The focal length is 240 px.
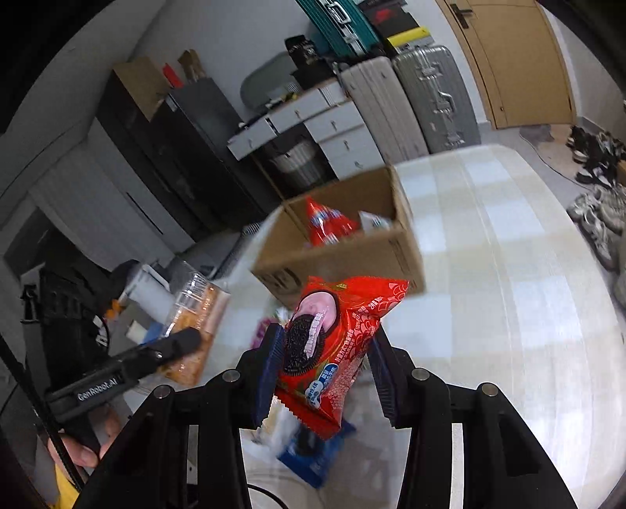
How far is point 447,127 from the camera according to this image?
3.334ft

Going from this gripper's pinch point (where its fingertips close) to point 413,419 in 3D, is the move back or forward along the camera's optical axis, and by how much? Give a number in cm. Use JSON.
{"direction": "back", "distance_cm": 7.4}

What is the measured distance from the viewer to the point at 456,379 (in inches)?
6.70

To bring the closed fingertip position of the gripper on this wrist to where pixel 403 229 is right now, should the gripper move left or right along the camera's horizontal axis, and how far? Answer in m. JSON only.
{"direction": "right", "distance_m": 0.068}

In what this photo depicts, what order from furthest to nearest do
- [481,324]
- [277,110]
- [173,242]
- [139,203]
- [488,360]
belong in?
[173,242] > [139,203] > [277,110] > [481,324] > [488,360]

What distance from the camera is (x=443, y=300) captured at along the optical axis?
0.231 metres

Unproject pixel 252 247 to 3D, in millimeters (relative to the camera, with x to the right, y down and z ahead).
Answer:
(-174, -57, 565)

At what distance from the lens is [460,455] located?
0.122m

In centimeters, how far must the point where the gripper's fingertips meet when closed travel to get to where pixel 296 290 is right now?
16.9

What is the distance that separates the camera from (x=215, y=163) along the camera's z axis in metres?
1.564

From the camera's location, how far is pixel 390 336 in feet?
0.780

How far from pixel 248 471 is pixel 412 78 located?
4.958ft

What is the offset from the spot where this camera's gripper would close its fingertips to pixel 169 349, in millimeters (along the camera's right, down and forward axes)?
(-107, 18, 5)

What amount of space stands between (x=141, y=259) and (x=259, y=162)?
224.3 centimetres

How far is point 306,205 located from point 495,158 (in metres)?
0.379

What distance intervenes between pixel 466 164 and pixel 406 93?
967 mm

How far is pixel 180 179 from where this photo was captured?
73.10 inches

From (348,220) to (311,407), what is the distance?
0.264 metres

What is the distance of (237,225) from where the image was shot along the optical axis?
210.5cm

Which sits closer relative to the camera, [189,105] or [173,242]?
[189,105]

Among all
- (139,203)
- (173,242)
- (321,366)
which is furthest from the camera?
(173,242)

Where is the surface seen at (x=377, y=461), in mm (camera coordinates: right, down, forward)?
(45, 162, 153)

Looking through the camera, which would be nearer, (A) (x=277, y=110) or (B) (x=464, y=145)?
(B) (x=464, y=145)

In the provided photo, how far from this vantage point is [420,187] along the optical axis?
394 millimetres

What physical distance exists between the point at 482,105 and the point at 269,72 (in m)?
1.568

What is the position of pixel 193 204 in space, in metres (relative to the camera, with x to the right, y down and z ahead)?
(-1.314, -0.663, 2.084)

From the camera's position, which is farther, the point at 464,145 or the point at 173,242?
the point at 173,242
